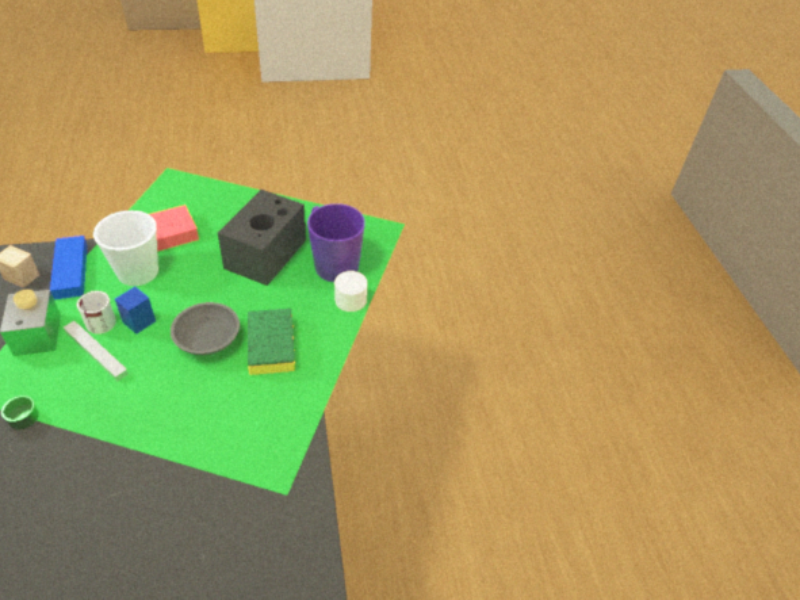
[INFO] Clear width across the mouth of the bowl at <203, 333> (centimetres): 7.8
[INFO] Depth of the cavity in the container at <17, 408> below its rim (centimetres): 1.5
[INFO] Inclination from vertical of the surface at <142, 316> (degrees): 0
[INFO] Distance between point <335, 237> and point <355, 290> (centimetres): 11.8
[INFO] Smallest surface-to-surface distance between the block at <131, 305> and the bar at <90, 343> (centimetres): 4.4
